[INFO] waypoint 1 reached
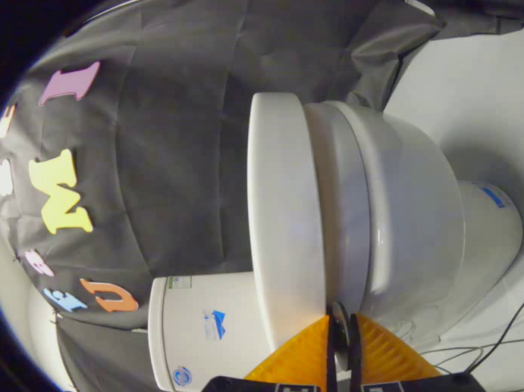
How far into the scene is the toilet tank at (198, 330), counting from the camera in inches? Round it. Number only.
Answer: 18
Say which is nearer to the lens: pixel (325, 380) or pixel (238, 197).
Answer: pixel (325, 380)
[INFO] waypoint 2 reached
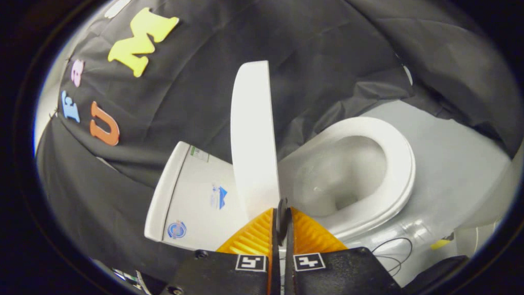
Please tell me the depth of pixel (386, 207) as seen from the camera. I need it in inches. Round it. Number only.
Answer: 9
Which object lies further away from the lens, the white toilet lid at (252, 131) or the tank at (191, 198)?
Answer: tank
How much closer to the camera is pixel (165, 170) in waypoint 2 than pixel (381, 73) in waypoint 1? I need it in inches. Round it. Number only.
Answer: 12
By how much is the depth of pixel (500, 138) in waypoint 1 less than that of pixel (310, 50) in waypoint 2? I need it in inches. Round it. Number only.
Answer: 18
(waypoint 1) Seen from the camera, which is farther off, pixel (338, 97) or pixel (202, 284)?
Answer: pixel (338, 97)
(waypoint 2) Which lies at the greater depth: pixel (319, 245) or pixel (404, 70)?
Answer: pixel (404, 70)
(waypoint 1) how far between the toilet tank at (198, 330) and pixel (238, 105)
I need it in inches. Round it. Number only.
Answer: 32
